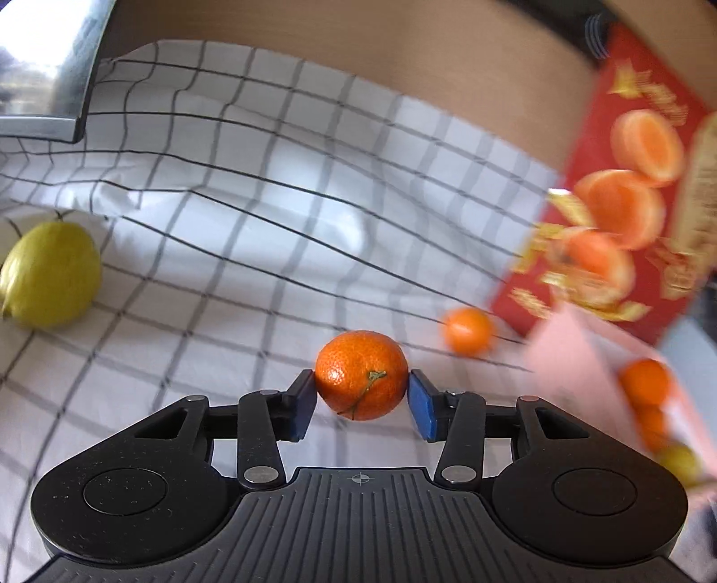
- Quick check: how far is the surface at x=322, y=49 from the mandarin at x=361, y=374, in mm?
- approx 269 mm
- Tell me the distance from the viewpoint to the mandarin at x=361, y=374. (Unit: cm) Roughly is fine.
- 13 cm, roughly.
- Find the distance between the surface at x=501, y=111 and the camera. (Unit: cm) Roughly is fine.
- Somewhere near 27 cm.
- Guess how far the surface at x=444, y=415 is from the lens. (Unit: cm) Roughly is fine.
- I'd say 10 cm.
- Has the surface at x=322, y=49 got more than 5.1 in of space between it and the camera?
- yep
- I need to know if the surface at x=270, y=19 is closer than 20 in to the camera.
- yep
